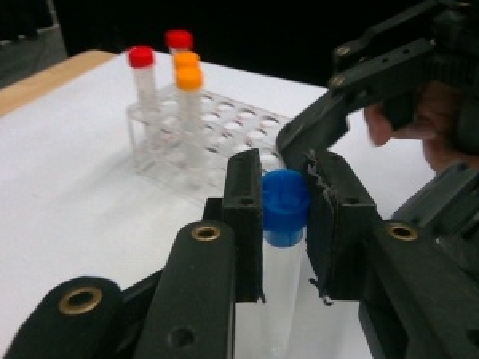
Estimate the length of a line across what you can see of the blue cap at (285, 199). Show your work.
Physical size ≈ 2.2 cm
Endpoints: (285, 169), (285, 246)
Apparent size = 246 - 169 = 77 px
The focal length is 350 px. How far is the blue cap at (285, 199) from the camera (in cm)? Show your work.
Depth = focal length * physical size / apparent size = 350 * 2.2 / 77 = 10.0 cm
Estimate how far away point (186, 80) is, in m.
0.26
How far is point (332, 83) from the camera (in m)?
0.17
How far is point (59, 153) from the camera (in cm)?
37.0
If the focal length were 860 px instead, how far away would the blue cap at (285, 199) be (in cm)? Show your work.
Depth = focal length * physical size / apparent size = 860 * 2.2 / 77 = 24.6 cm
